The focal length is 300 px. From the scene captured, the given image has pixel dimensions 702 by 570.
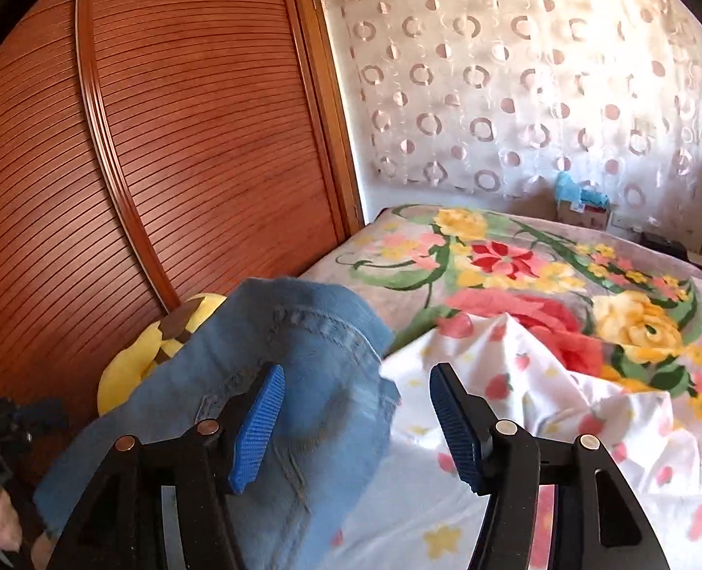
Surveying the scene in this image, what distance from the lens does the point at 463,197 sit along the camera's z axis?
5.818 ft

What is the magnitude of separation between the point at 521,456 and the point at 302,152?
3.356ft

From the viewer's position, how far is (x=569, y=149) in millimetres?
1250

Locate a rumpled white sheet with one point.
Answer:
(506, 399)

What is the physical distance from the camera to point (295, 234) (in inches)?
39.10

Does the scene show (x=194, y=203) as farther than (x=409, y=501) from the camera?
Yes

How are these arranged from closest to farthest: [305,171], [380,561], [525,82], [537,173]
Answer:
[380,561] → [305,171] → [525,82] → [537,173]

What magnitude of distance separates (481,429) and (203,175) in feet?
2.532

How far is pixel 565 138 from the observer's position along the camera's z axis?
122.7 centimetres

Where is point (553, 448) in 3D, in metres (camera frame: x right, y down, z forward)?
(0.060, 0.048, 0.068)

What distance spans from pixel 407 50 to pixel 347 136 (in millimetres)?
702

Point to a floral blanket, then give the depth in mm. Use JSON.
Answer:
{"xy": [531, 276], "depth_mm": 837}

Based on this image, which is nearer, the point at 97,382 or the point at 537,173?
the point at 97,382

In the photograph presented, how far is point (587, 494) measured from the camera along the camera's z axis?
47mm

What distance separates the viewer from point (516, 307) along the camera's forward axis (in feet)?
2.452

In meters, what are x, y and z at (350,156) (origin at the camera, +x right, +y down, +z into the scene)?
(-0.008, -0.829, 1.905)

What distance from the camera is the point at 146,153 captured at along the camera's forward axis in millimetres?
518

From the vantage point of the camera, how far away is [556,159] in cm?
132.5

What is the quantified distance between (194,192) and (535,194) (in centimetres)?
167.6
